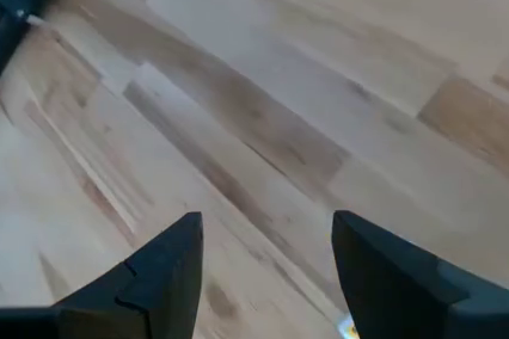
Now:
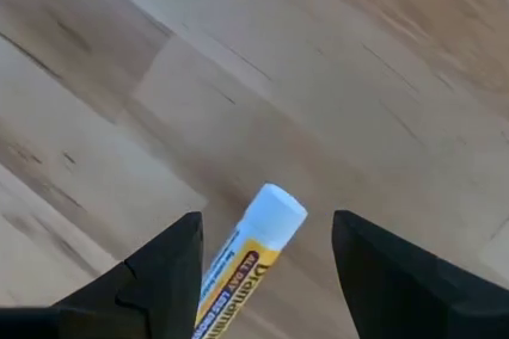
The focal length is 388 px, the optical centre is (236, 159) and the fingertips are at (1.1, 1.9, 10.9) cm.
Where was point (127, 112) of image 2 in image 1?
[321, 195]
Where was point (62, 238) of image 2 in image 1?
[280, 265]
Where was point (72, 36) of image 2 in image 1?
[295, 155]
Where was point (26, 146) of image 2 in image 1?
[265, 211]
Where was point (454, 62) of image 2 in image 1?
out of view
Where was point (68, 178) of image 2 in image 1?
[286, 230]
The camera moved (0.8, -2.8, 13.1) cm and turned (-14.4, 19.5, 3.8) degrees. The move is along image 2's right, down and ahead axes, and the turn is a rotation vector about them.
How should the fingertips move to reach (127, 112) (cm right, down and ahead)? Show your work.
Match in image 1: (321, 195)
Lens distortion: small
With the camera's turn undone = (321, 195) rotated by (14.4, -19.5, -3.8) degrees = (186, 95)
Disparity in x = 186 - 127 = 59 px
Pixels from centre = 186 - 236 = -50 px
Depth = (focal length × move right - pixels from centre × move ahead) / disparity = (388 × 0.8 - (-50) × 13.1) / 59 = (310.4 - (-655)) / 59 = 965.4 / 59 = 16.4 cm
Right of the camera = (x - centre x) × depth / focal length = (127 - 236) × 16.4 / 388 = -4.6 cm
Down from the camera = (y - centre y) × depth / focal length = (112 - 159) × 16.4 / 388 = -2.0 cm
From the fingertips = (right, down, depth) - fingertips = (-4.6, -2.0, 16.4) - (1.1, 1.9, 10.9) = (-5.7, -3.9, 5.5) cm
Would the fingertips close on that exact spot? no
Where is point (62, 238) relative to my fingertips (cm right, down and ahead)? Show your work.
Match in image 1: (280, 265)
Lens distortion: small
With the camera's turn undone = (280, 265) rotated by (14.4, -19.5, -3.8) degrees = (150, 166)
Disparity in x = 150 - 62 = 88 px
Pixels from centre = 150 - 236 = -86 px
Depth = (focal length × move right - pixels from centre × move ahead) / disparity = (388 × 0.8 - (-86) × 13.1) / 88 = (310.4 - (-1126.6)) / 88 = 1437 / 88 = 16.3 cm
Right of the camera = (x - centre x) × depth / focal length = (62 - 236) × 16.3 / 388 = -7.3 cm
Down from the camera = (y - centre y) × depth / focal length = (238 - 159) × 16.3 / 388 = 3.3 cm
From the fingertips = (right, down, depth) - fingertips = (-7.3, 3.3, 16.3) - (1.1, 1.9, 10.9) = (-8.4, 1.4, 5.4) cm
Would the fingertips close on that exact spot? no
